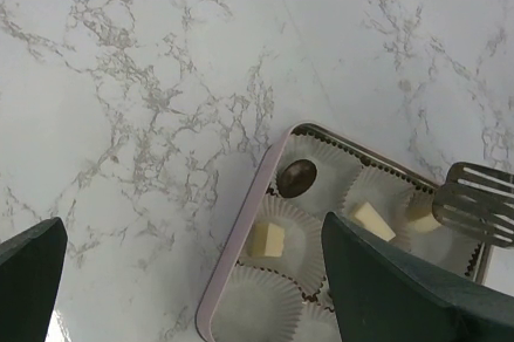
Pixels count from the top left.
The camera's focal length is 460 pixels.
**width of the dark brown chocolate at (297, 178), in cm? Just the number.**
2.4

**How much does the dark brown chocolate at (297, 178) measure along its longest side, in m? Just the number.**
0.037

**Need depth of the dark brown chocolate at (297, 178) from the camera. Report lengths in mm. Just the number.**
375

